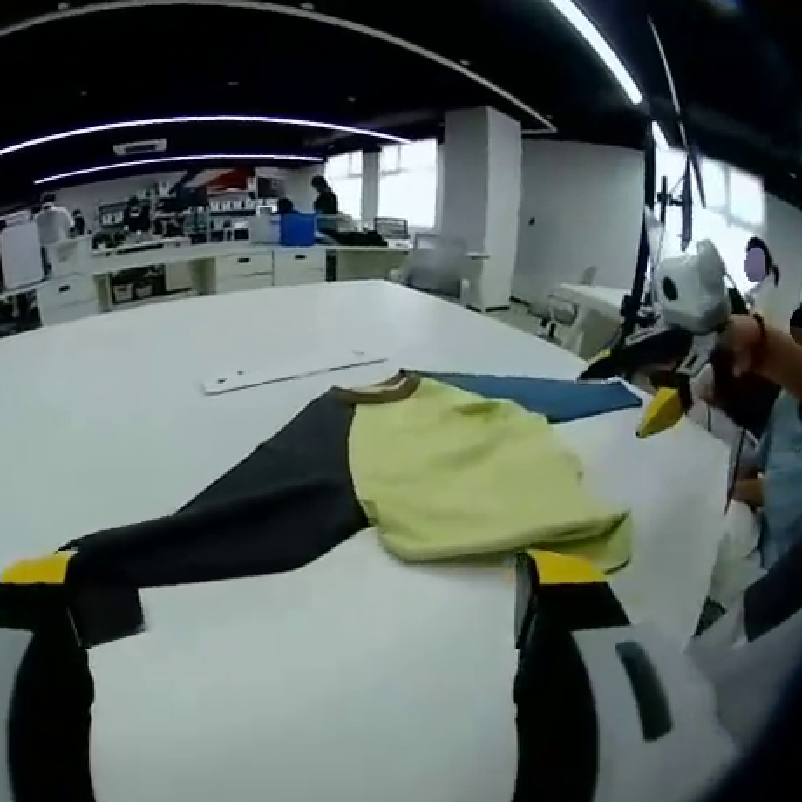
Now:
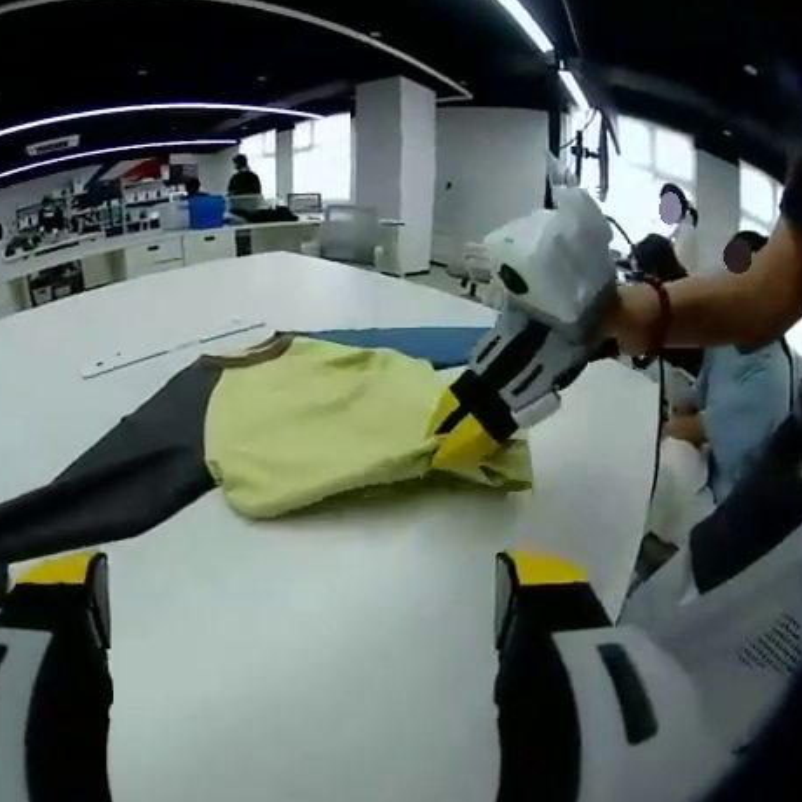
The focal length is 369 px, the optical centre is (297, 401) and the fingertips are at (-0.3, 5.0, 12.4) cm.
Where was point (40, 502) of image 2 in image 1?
[192, 525]
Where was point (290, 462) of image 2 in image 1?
[444, 510]
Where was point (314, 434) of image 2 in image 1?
[461, 484]
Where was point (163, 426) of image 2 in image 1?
[307, 457]
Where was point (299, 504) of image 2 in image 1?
[456, 553]
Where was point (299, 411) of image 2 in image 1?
[440, 457]
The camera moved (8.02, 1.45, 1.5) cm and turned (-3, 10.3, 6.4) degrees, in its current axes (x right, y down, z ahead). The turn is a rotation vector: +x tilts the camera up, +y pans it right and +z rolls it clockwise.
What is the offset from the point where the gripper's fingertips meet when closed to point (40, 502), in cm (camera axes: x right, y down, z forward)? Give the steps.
In image 1: (192, 525)
Lens distortion: too large to triangulate
Depth by eye ≈ 22.7 cm
Right of the camera ≈ -19.9 cm
Down from the camera ≈ 7.9 cm
From the fingertips = (right, down, depth) − fingertips = (-19.9, 7.9, 22.7) − (-0.3, 5.0, 12.4) = (-19.6, 2.9, 10.3) cm
Is that point where the fingertips would close? no
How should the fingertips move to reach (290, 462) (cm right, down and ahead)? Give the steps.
In image 1: (444, 510)
Lens distortion: too large to triangulate
Depth by eye ≈ 28.9 cm
Right of the camera = (x − centre x) × depth ÷ focal length = (290 − 297) × 28.9 ÷ 369 = -0.5 cm
Down from the camera = (y − centre y) × depth ÷ focal length = (462 − 401) × 28.9 ÷ 369 = 4.8 cm
From the fingertips = (right, down, depth) − fingertips = (-0.5, 4.8, 28.9) − (-0.3, 5.0, 12.4) = (-0.2, -0.2, 16.5) cm
Is that point where the fingertips would close? no
